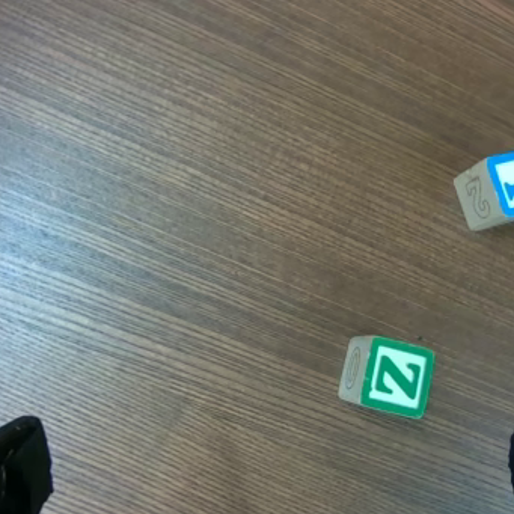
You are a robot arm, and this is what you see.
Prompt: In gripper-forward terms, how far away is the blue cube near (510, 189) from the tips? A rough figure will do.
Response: 16cm in the pointing direction.

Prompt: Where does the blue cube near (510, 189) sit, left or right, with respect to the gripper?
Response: Right!

